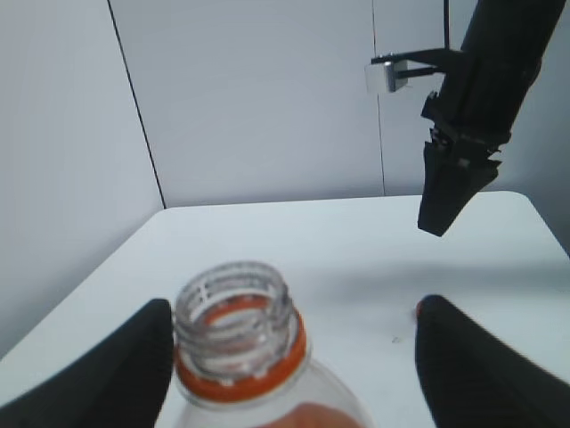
Relative to the camera, the spot at (250, 214) sits at a depth of 0.677m.
The camera's distance to the spot at (222, 202) comes out to 0.790m.
Between the spot at (209, 232) and the spot at (371, 377), the more distant from the lens is the spot at (209, 232).
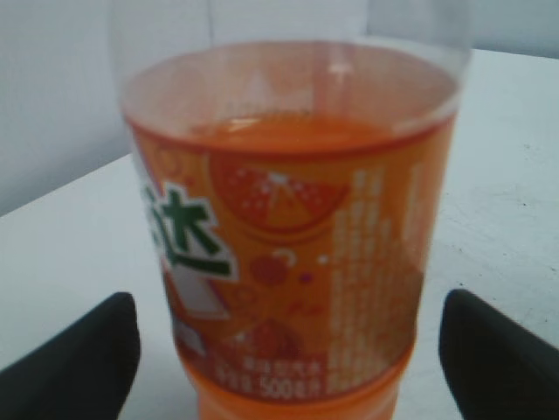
Relative to the camera, the spot at (514, 259) sits at a depth of 0.251m.
The camera's distance to the spot at (94, 157) comes out to 0.374m.
Between the spot at (99, 270) and the spot at (196, 14), the more distant from the lens is the spot at (196, 14).
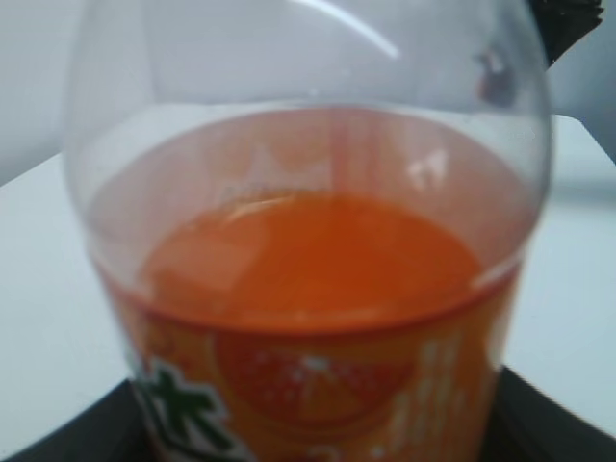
Relative to the camera, the spot at (562, 115) sits at a depth of 0.547m.
The camera's distance to the spot at (603, 245) comes out to 0.320m.
Between the spot at (564, 163) and the spot at (549, 304), the more distant from the lens is the spot at (564, 163).
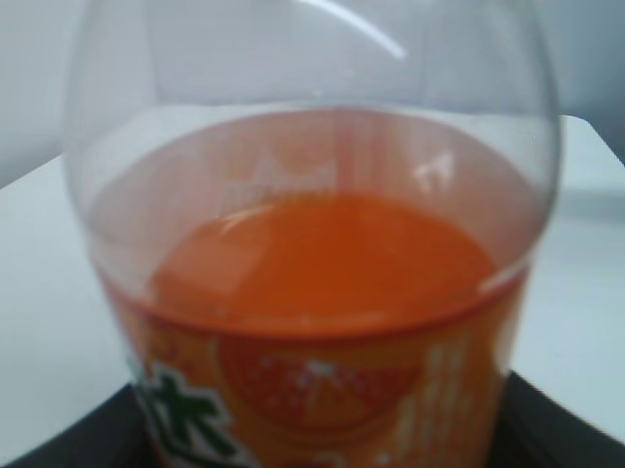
Relative to the camera, the spot at (544, 27) sits at a depth of 0.525m.
The camera's distance to the spot at (42, 175) comes out to 0.437m.
Between the spot at (12, 413) and the spot at (588, 48), the more distant from the lens is the spot at (588, 48).
